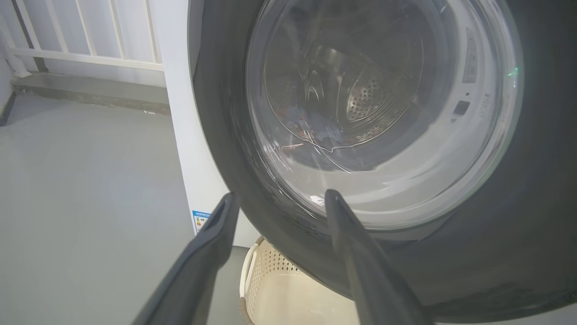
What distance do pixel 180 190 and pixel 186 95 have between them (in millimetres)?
463

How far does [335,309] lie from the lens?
0.498m

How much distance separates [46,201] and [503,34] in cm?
108.0

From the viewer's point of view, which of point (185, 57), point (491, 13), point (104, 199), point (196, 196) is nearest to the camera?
point (491, 13)

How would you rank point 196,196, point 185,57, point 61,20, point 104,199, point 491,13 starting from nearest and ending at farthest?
point 491,13 < point 185,57 < point 196,196 < point 104,199 < point 61,20

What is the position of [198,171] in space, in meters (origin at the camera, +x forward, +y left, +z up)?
(0.446, 0.183, -0.029)

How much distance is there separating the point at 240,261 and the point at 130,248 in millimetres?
287

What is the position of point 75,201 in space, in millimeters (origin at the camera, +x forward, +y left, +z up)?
(636, 643, -133)

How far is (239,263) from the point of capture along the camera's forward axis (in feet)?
1.828

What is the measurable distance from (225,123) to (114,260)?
0.478 metres

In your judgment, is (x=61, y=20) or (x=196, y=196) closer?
(x=196, y=196)

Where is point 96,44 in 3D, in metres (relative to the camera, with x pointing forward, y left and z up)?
(1.048, 0.962, 0.565)

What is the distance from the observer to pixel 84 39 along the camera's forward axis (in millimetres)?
1032

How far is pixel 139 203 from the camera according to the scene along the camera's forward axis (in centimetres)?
67.8

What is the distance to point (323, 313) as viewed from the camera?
48.8 centimetres

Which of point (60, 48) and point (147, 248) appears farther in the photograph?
point (60, 48)

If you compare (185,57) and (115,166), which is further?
(115,166)

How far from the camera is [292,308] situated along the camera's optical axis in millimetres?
493

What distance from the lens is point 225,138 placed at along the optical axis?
0.350 m

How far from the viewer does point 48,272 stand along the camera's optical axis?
467 millimetres

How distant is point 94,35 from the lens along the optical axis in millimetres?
1024

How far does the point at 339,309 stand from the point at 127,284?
0.486m

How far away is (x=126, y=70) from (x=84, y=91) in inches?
8.77
